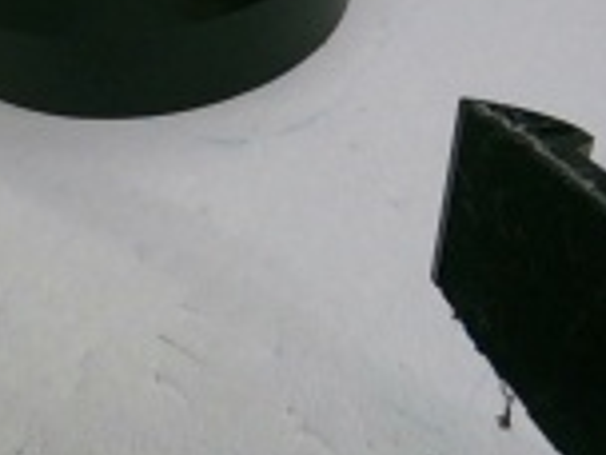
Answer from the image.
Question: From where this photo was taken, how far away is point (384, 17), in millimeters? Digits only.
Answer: 298

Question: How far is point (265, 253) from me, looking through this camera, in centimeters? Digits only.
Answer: 22

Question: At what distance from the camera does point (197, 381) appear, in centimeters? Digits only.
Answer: 20

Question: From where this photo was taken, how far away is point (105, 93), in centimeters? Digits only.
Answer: 25

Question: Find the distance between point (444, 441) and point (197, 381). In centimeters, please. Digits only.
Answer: 5

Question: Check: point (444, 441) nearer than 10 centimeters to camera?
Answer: no

